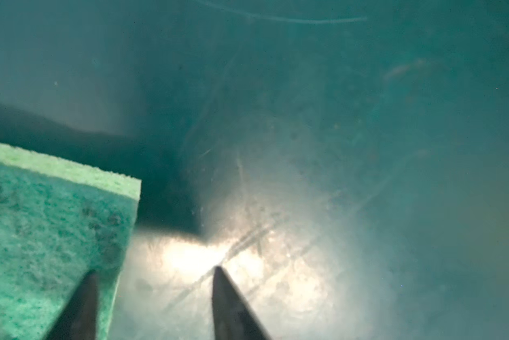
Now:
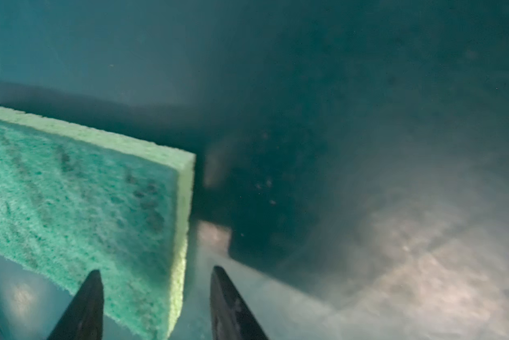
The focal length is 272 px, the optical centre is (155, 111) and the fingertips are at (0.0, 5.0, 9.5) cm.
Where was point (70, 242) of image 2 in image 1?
out of view
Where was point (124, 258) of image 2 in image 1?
[66, 292]
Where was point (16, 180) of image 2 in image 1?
out of view
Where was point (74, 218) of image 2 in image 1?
out of view
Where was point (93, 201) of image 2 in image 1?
[32, 236]
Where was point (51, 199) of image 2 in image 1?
out of view
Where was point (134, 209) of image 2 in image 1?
[86, 241]
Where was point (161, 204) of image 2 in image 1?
[120, 235]
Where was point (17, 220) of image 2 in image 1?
out of view
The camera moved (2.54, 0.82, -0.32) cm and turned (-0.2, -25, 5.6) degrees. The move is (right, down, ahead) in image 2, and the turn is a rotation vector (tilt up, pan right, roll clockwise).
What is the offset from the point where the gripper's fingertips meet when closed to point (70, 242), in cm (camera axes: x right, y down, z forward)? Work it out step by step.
Same point in image 1: out of view, so can't triangulate
Estimated depth ≈ 11.3 cm
Right of the camera ≈ -3.5 cm
Down from the camera ≈ 5.1 cm
From the fingertips = (right, down, depth) - fingertips = (-3.5, 5.1, 11.3) - (0.0, 5.0, 9.5) = (-3.5, 0.1, 1.8) cm
Would the fingertips close on that exact spot? no
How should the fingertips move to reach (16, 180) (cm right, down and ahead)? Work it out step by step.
Same point in image 1: out of view, so can't triangulate
Estimated depth ≈ 11.9 cm
Right of the camera ≈ -6.1 cm
Down from the camera ≈ 2.8 cm
From the fingertips = (right, down, depth) - fingertips = (-6.1, 2.8, 11.9) - (0.0, 5.0, 9.5) = (-6.1, -2.2, 2.4) cm
Would the fingertips close on that exact spot? no
